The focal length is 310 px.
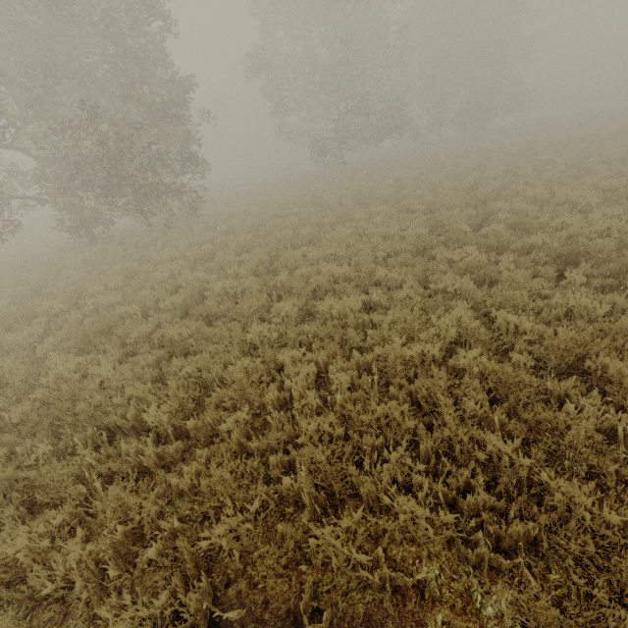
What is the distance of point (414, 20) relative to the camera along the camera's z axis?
30.8 metres

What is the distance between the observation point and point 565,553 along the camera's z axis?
8.16 ft

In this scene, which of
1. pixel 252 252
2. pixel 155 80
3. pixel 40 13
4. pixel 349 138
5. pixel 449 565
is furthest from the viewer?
pixel 349 138

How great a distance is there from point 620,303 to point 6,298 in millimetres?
16990

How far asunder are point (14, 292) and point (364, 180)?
64.2 feet

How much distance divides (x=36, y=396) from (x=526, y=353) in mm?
8236

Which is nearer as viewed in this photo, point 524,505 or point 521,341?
point 524,505

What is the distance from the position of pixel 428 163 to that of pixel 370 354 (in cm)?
2443

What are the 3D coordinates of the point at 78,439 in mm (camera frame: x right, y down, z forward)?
(-3441, 1824, 4578)

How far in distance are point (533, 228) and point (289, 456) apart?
27.6 ft

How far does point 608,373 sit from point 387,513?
10.2 ft

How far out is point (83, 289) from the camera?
11430 millimetres

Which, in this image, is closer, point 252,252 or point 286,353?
point 286,353

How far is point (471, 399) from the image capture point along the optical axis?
3.73m

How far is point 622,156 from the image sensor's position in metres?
13.8

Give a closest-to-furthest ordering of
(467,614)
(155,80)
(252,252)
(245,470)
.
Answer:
(467,614)
(245,470)
(252,252)
(155,80)

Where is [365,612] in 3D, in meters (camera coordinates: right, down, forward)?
(0.43, 2.47, 2.60)

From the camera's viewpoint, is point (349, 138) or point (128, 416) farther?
point (349, 138)

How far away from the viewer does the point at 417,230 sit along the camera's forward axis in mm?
9578

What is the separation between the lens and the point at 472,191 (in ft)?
45.0

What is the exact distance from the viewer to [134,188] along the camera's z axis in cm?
1469

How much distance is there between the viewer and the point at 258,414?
4766 mm

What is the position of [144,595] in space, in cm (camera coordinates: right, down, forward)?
(-161, 267, 298)
